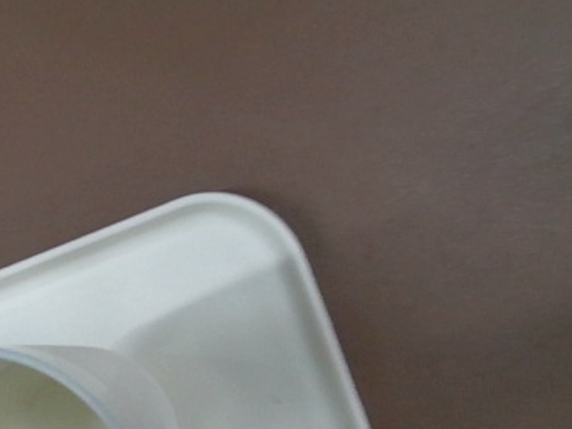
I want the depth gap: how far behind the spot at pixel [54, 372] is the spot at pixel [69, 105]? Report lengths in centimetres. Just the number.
10.9
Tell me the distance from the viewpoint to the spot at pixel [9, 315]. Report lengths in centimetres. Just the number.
23.0
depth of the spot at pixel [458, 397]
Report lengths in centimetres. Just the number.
22.3
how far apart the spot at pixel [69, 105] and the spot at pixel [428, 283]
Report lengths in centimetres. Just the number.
14.4
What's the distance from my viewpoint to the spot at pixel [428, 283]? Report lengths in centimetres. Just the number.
22.7
